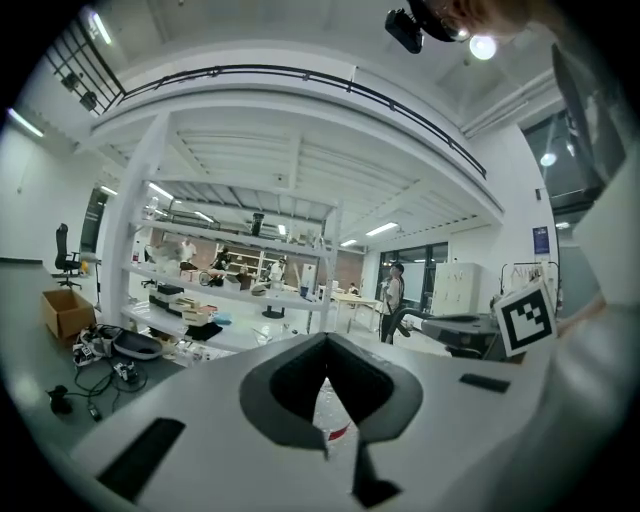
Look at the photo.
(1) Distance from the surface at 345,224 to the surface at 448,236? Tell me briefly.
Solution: The distance is about 2.89 m.
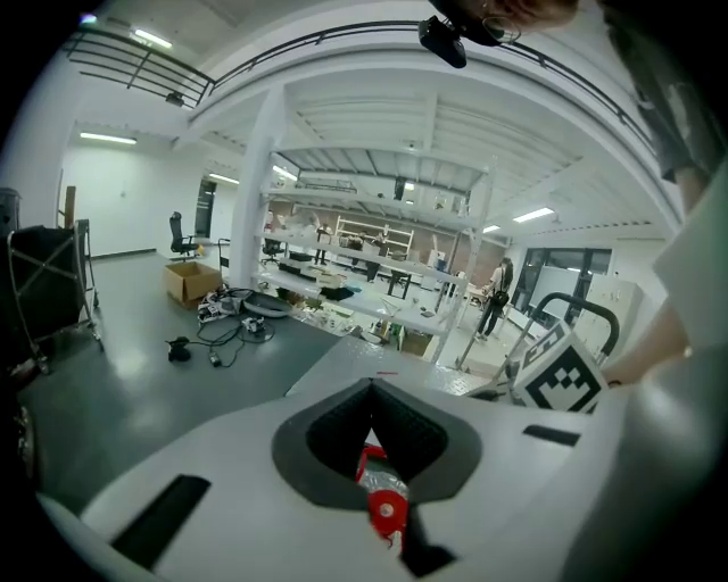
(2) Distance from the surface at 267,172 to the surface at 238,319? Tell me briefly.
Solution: The distance is about 1.42 m.
